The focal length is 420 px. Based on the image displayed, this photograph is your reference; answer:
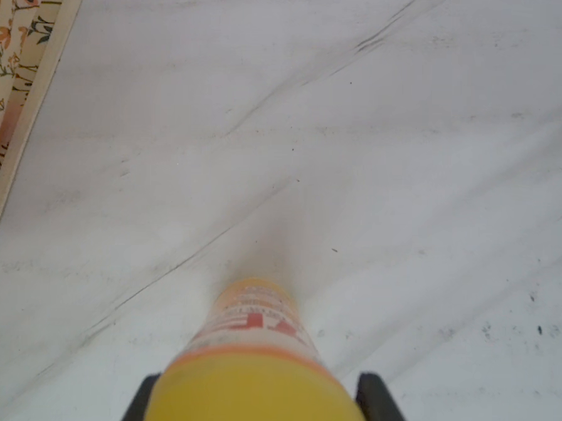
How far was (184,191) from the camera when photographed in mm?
272

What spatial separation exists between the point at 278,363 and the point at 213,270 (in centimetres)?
18.9

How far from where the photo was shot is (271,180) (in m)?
0.28

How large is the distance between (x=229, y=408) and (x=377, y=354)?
0.21 metres

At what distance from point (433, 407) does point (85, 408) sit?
21.0cm

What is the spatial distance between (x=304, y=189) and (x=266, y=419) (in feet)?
0.68

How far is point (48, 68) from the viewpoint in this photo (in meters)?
0.27

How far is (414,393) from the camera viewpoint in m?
0.27

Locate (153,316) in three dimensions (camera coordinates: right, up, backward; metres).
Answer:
(-0.081, -0.060, -0.267)

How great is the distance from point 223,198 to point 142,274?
6.8cm

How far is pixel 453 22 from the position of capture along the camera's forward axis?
285 millimetres

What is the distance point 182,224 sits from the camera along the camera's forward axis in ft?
0.89

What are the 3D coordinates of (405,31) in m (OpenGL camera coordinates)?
(0.085, 0.116, -0.284)

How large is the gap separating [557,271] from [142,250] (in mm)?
261

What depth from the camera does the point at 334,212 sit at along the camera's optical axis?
0.28 meters

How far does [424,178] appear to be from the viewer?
0.913 feet

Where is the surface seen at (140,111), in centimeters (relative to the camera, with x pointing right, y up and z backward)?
(-9.6, 6.3, -27.4)

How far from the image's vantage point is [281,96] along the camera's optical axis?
0.912ft
